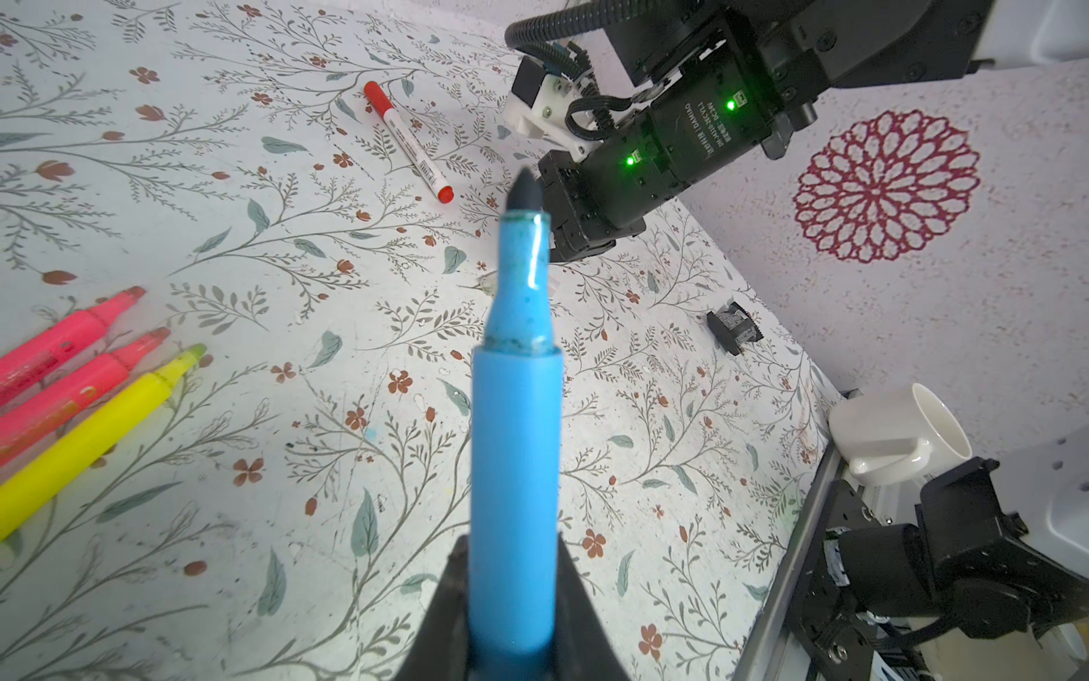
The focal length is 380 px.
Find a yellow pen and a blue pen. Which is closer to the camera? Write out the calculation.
Yellow pen: at (62, 462), depth ≈ 16.2 cm
Blue pen: at (516, 360), depth ≈ 5.7 cm
Depths: 5.7 < 16.2
Closer: blue pen
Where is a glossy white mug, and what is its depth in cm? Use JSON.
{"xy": [898, 433], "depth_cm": 40.1}
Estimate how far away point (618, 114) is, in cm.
27.2
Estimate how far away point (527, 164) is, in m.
0.463
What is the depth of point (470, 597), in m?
0.063
